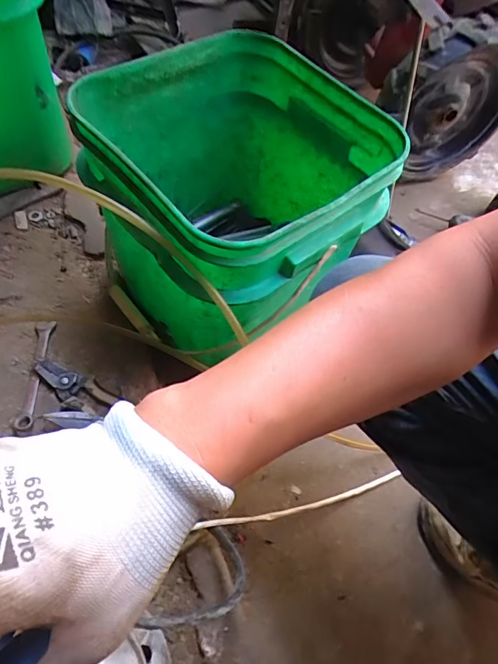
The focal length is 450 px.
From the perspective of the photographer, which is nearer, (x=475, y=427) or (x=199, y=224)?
(x=475, y=427)

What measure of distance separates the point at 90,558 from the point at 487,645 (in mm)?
615

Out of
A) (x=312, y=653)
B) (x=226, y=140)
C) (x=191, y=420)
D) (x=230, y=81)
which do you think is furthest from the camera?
(x=226, y=140)

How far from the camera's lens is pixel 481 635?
22.19 inches

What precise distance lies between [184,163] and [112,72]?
0.617 feet

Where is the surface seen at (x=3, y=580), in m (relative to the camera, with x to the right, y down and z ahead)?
(-0.079, 0.080, 0.146)

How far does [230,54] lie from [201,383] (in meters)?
0.555

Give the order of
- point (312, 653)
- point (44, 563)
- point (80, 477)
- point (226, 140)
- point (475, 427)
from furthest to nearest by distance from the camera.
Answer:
point (226, 140) > point (312, 653) > point (475, 427) > point (80, 477) > point (44, 563)

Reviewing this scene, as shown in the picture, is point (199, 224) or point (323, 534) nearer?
point (323, 534)

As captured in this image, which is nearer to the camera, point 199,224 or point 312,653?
point 312,653

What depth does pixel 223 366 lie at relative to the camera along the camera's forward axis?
232 millimetres

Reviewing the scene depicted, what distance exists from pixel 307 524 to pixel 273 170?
1.746ft

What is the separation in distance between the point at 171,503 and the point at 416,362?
14.9cm

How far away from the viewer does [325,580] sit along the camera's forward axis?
0.584m

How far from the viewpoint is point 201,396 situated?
0.217 meters

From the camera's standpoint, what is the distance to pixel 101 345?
65.6 cm

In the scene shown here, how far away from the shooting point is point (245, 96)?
0.667 m

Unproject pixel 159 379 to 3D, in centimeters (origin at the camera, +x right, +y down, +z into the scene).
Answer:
(-12.8, 6.7, 64.4)

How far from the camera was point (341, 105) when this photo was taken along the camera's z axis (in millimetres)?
576

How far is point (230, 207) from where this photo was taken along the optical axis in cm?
81.0

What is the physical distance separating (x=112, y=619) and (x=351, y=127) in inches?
23.14

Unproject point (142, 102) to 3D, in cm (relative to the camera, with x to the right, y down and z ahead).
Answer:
(-13.9, -30.0, 59.0)

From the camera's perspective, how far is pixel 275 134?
2.273 ft
